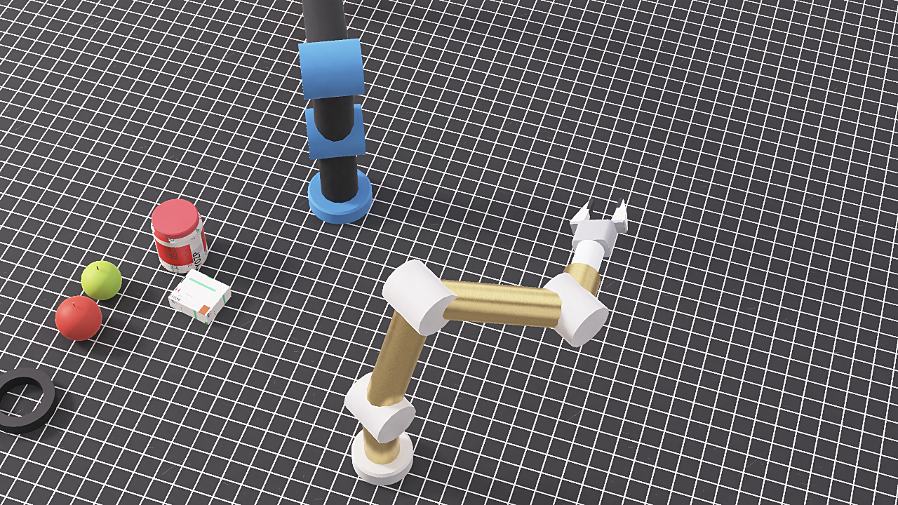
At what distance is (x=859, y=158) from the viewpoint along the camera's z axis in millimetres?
2615

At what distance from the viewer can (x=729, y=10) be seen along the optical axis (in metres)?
2.857

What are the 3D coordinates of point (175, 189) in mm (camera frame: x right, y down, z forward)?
(-505, -117, 2548)

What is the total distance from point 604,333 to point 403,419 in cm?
46.1

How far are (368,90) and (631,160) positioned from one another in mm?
533

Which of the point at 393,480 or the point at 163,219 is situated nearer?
the point at 393,480

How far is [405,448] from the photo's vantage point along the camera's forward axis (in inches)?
86.10

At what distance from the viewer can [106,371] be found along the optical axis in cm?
230.7

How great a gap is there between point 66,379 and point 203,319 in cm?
24.5

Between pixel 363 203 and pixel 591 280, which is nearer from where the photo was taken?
pixel 591 280

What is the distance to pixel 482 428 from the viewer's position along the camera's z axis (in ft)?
7.385

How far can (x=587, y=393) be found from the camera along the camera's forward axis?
2.293m

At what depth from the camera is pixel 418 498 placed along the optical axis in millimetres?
2173

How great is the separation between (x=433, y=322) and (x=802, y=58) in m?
1.221

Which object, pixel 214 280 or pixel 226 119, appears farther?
pixel 226 119

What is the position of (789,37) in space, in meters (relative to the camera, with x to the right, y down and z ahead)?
(0.695, -0.439, 2.810)

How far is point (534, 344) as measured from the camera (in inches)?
92.54

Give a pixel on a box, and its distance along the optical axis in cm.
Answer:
(200, 296), 236.8 cm
